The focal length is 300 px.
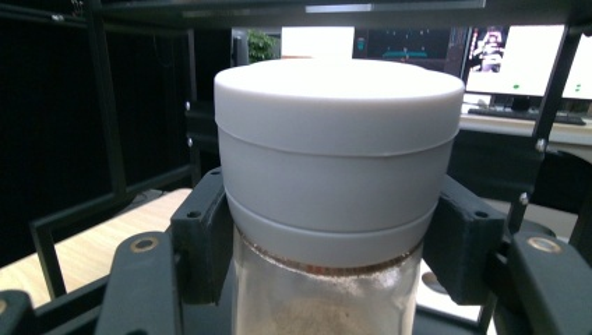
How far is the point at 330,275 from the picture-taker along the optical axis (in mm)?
69

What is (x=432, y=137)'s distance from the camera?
6.2 cm

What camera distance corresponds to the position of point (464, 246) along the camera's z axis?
7.4cm

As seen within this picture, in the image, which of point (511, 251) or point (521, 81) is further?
point (521, 81)

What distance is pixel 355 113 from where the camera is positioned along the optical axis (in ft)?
0.182

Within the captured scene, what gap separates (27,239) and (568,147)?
218.3 centimetres

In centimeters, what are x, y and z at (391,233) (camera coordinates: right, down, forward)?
(2.1, 1.5, 6.7)

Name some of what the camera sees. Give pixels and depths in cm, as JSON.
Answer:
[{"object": "jar", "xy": [335, 210], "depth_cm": 6.3}]

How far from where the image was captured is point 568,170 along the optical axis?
2.449 ft

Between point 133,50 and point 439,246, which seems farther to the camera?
point 133,50

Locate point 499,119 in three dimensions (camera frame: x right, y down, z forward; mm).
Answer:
(900, -213, 1338)

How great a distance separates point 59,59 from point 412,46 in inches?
65.58

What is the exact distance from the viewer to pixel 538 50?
142.1cm

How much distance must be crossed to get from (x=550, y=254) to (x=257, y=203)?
63 millimetres

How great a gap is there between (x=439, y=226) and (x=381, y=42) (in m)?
1.879

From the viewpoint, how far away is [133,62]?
1.431 m

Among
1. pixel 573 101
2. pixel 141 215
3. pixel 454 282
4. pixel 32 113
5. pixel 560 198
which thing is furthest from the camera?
pixel 573 101

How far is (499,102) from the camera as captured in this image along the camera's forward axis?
1580 mm
